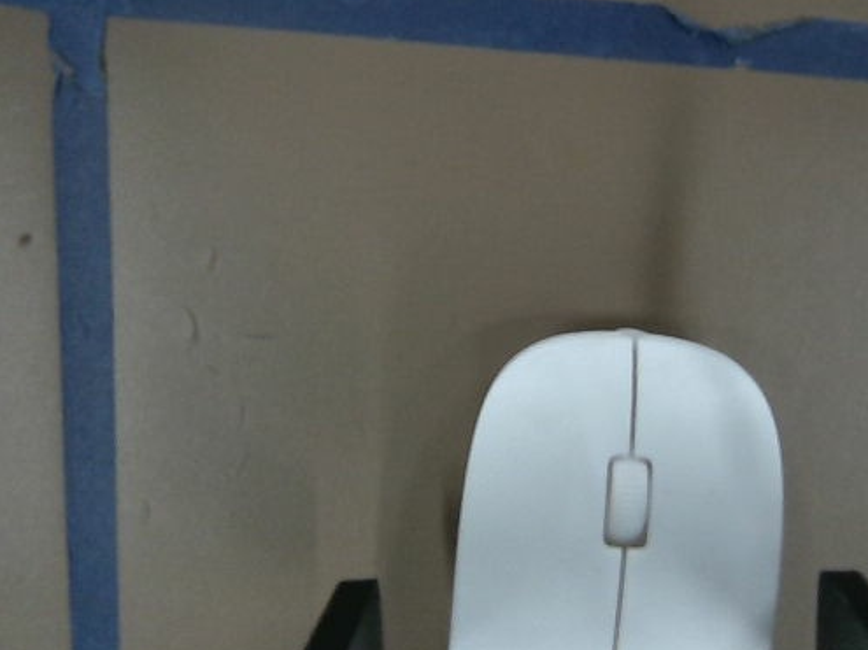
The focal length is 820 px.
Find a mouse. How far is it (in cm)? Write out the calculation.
Location: (619, 563)
Edge pixels: (461, 523), (779, 546)
Span in the image = sqrt((779 - 461)**2 + (546 - 523)**2) = 319 px
Real span ~ 5.7 cm
Distance from the camera = focal length * real span / span in the image = 820 * 5.7 / 319 = 14.7 cm
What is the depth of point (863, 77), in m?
0.148
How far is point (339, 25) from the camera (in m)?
0.145
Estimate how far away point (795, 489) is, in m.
0.164
